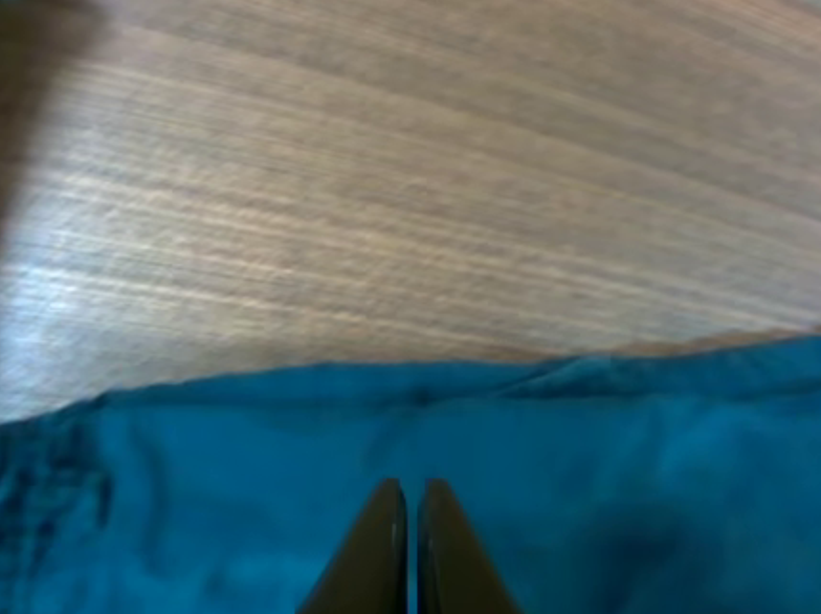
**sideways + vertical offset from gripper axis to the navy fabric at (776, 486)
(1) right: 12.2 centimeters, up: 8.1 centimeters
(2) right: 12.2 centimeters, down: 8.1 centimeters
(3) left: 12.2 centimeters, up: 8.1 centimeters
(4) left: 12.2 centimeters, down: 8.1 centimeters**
2

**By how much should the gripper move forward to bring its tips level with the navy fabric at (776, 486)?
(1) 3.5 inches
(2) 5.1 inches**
1

